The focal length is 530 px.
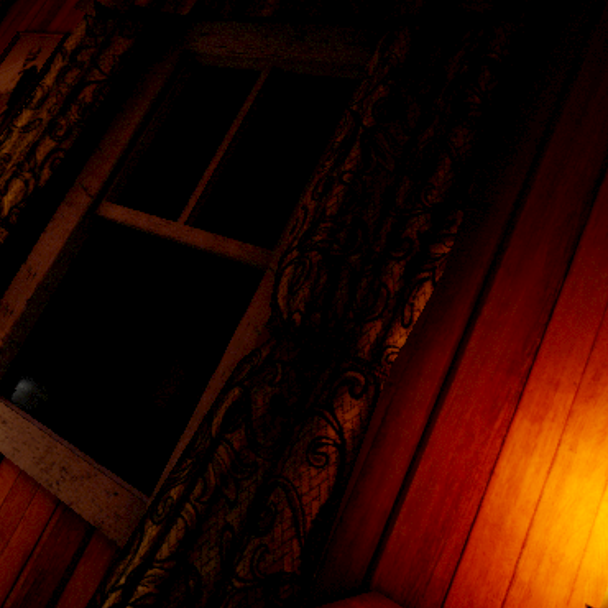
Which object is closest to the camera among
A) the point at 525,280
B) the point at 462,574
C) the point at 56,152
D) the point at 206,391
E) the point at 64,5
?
the point at 462,574

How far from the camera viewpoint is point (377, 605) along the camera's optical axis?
0.97 m

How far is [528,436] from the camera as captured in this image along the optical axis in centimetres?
108

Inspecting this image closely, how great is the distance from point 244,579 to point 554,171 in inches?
45.9

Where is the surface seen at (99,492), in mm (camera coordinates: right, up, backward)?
(-546, -505, -1436)

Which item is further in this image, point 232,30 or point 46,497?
point 232,30

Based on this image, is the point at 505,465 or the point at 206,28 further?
the point at 206,28

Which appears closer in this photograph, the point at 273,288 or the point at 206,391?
the point at 273,288

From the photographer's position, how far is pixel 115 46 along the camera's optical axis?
2027 mm

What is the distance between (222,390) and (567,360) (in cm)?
78

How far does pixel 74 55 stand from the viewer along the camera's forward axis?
6.96ft

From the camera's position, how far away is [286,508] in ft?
3.46

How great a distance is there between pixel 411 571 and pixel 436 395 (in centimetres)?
37

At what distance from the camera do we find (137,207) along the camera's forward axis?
1.93m

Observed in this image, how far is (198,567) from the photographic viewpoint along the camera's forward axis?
111cm

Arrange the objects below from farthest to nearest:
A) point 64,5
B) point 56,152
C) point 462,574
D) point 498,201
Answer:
1. point 64,5
2. point 56,152
3. point 498,201
4. point 462,574

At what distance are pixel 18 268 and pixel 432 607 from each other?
179 cm

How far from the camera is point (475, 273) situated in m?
1.26

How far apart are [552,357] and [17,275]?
1.76 metres

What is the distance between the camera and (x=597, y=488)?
993 millimetres

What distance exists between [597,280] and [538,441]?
38 centimetres

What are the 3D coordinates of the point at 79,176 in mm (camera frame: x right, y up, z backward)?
(-831, 473, -1998)

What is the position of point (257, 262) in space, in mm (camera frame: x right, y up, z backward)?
(-136, 123, -1564)
